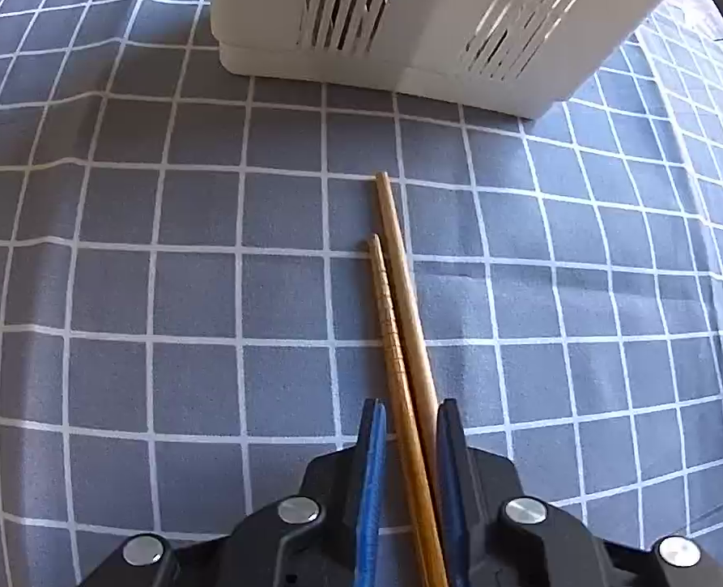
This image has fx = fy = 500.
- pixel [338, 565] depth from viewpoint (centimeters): 7
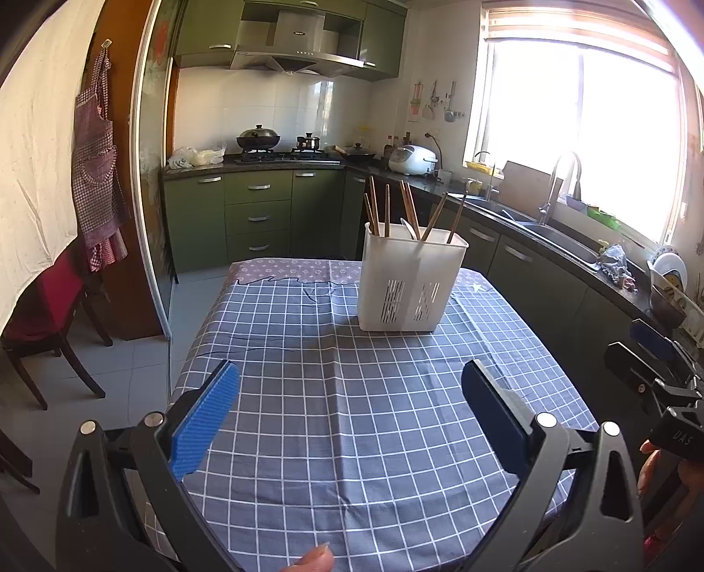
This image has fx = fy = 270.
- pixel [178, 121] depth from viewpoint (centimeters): 147
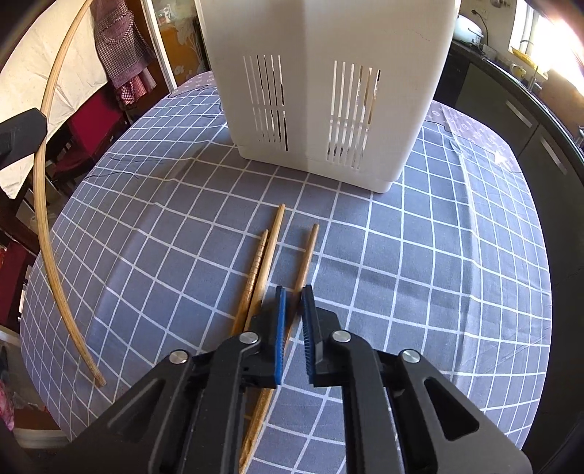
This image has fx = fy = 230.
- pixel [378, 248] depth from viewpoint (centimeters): 14
